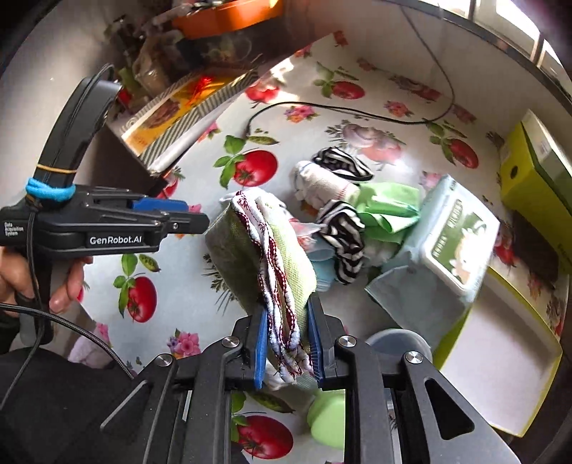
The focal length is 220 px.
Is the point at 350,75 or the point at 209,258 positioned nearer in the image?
the point at 209,258

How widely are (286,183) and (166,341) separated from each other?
0.858ft

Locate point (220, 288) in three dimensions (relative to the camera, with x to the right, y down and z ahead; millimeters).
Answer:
(-77, 55, 247)

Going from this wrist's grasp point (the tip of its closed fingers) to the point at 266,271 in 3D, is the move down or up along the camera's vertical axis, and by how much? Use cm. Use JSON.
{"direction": "up", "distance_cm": 2.1}

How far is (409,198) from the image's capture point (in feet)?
0.70

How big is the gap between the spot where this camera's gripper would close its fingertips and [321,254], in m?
0.09

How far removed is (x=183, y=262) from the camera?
0.27 metres

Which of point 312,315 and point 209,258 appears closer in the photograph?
point 312,315

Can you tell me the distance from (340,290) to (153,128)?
0.53 m

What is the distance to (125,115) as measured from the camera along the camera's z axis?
501mm

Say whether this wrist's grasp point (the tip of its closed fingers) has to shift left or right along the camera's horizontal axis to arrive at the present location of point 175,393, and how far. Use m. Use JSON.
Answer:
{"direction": "left", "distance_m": 0.040}

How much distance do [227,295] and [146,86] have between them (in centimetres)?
62.4

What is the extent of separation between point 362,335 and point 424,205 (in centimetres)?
15.5

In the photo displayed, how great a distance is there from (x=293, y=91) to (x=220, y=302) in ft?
1.26

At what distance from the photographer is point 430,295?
16.0cm

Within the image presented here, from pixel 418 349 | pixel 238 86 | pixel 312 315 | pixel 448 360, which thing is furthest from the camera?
pixel 238 86

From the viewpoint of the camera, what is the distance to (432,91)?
1.013ft

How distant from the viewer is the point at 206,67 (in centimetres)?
45.9

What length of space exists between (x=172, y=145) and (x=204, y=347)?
1.222 ft

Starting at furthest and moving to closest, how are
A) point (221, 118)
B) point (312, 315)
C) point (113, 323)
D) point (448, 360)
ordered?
point (221, 118) > point (113, 323) > point (448, 360) > point (312, 315)

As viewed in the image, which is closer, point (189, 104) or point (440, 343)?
point (440, 343)

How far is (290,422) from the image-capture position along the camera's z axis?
0.18m

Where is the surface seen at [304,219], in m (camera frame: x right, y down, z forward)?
(0.023, -0.027, 0.260)

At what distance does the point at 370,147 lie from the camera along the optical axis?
0.928ft

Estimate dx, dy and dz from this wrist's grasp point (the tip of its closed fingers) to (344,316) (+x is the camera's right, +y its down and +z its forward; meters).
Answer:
(0.061, 0.041, 0.086)

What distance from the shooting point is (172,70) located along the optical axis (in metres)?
0.45

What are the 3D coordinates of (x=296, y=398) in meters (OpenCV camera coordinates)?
(0.011, 0.166, 0.190)
